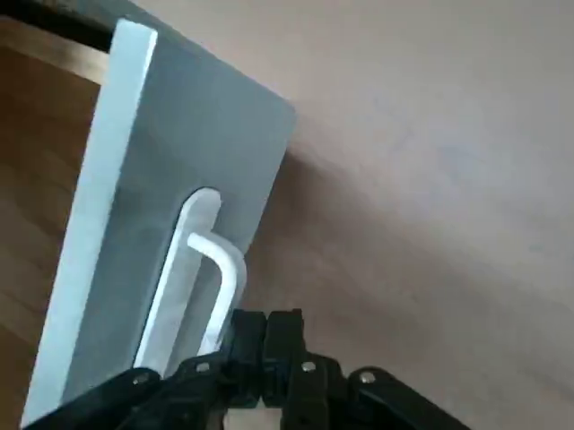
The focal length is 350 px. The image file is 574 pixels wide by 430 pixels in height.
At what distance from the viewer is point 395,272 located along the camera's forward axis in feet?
1.267

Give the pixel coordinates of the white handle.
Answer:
[230,279]

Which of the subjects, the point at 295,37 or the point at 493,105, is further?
the point at 295,37

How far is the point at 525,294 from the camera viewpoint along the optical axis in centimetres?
34.7

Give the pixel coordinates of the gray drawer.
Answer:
(194, 179)

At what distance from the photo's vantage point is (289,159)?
412mm

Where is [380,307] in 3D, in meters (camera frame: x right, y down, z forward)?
(0.104, 0.102, 0.396)

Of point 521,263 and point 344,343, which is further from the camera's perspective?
point 344,343

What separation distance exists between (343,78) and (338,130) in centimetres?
5.7

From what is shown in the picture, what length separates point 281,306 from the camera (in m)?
0.437

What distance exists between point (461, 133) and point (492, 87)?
5.0 cm

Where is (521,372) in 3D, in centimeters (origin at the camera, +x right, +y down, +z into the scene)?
(23.9, 15.9, 35.5)

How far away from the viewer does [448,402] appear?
0.382 m

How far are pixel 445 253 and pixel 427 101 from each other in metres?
0.161

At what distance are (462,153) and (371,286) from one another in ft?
0.563

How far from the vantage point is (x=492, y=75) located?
336mm

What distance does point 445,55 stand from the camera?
1.141ft

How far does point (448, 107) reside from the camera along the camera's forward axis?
0.352 meters

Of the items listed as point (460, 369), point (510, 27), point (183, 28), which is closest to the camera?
point (510, 27)
